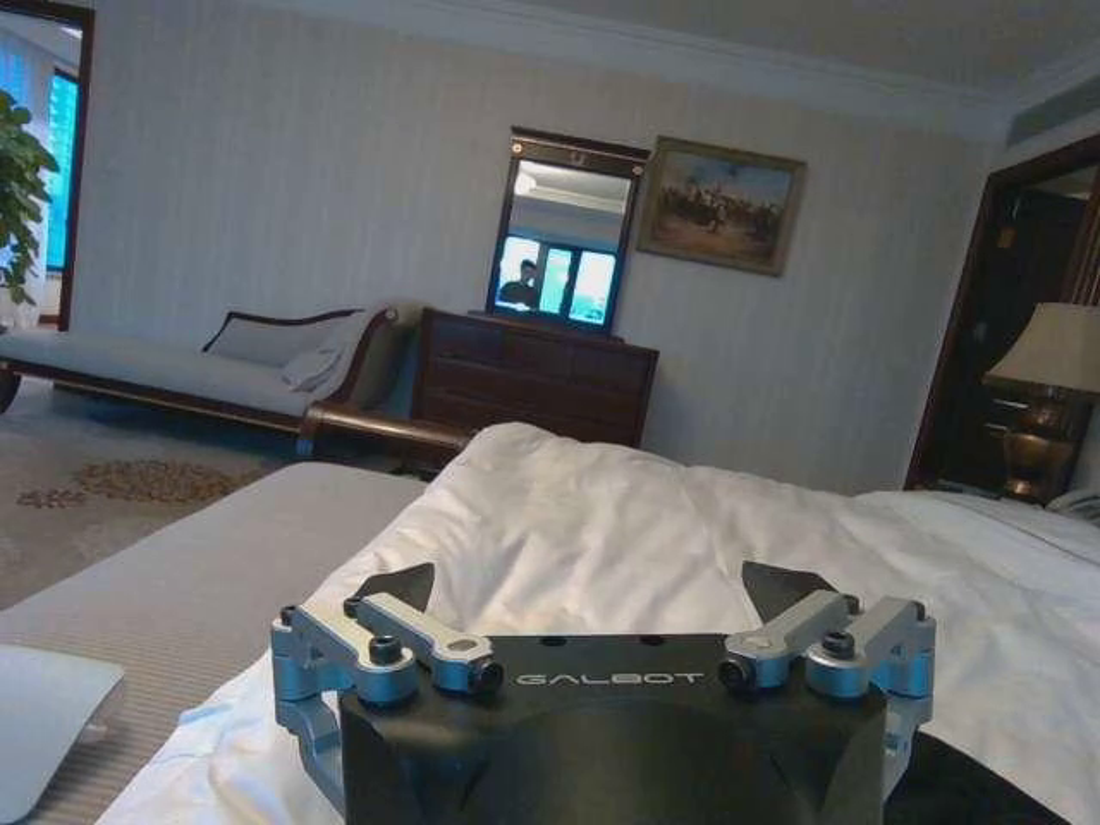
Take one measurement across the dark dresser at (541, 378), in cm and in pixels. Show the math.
True size ≈ 112.8 cm
Opposite edges: (420, 365), (649, 391)
Size in the image = √((649 - 420)² + (391 - 365)²) = 230 px
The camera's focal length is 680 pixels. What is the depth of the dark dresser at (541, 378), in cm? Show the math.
Distance = focal length × true size / size in the image = 680 × 112.8 / 230 = 333.5 cm
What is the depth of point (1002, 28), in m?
2.891
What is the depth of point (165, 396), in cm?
315.7
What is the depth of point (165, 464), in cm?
293.0
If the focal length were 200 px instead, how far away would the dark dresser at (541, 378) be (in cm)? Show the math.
Distance = focal length × true size / size in the image = 200 × 112.8 / 230 = 98.1 cm
